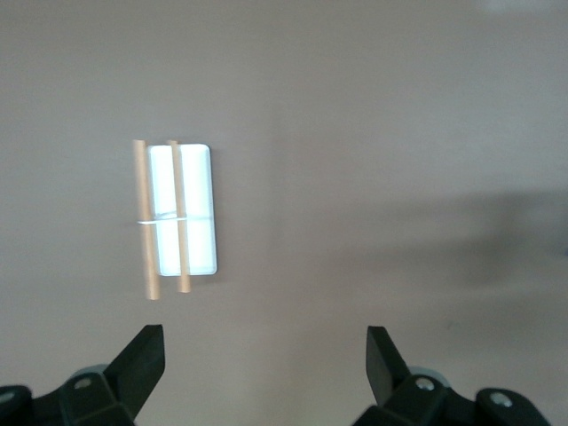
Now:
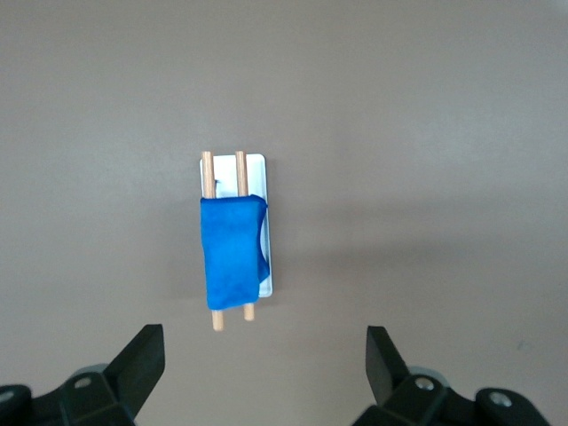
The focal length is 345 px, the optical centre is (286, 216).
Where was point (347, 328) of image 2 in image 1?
[286, 306]
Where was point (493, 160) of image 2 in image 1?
[424, 152]
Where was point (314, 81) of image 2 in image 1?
[255, 77]
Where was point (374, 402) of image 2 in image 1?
on the gripper
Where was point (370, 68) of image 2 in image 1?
[307, 66]
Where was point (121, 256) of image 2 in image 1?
[80, 235]
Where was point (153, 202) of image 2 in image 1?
[109, 187]
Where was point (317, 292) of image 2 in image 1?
[258, 272]
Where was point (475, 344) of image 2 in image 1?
[406, 324]
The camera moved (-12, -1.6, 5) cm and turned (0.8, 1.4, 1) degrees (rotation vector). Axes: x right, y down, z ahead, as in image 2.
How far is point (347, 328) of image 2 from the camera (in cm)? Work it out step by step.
Match in image 1: (286, 306)
Lens distortion: small
Without the rotation = (286, 306) rotated by (-0.8, -1.4, -1) degrees = (279, 311)
Shift in x = 279 - 347 = -68 px
Pixels from centre = 279 - 286 = -7 px
Depth = (focal length * move right - pixels from centre * move ahead) / shift = (345 * (-12) - (-7) * 5) / (-68) = (-4140 - (-35)) / (-68) = -4105 / (-68) = 60.4 cm
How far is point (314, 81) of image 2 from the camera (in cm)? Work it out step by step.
Match in image 1: (255, 77)
Lens distortion: small
Without the rotation = (255, 77) rotated by (-0.8, -1.4, -1) degrees = (244, 83)
Shift in x = 244 - 314 = -70 px
Pixels from centre = 244 - 286 = -42 px
Depth = (focal length * move right - pixels from centre * move ahead) / shift = (345 * (-12) - (-42) * 5) / (-70) = (-4140 - (-210)) / (-70) = -3930 / (-70) = 56.1 cm
